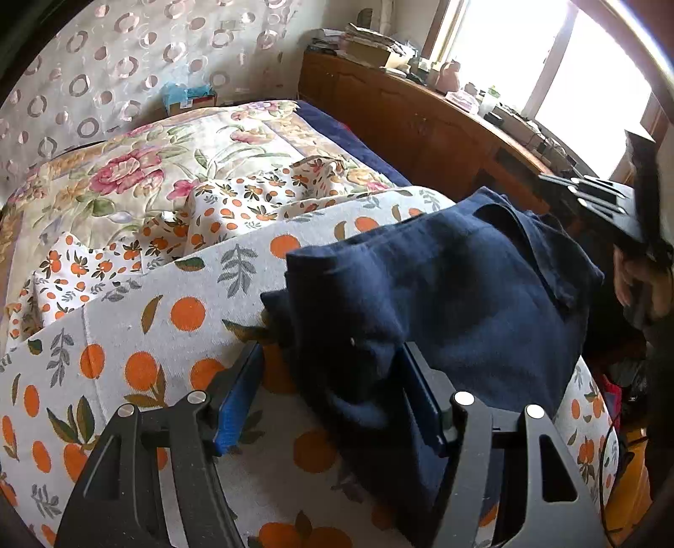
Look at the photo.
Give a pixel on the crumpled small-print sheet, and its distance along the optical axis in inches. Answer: (236, 207), 17 in
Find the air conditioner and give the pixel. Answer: Not visible
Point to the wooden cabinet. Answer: (421, 127)
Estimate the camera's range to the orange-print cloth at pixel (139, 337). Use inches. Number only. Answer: 4
